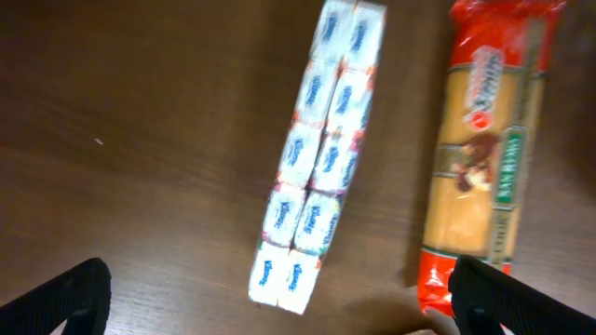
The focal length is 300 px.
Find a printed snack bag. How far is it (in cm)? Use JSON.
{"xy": [506, 28], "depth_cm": 27.7}
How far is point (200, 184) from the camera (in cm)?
33.8
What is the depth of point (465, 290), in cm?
8.8
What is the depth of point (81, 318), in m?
0.084
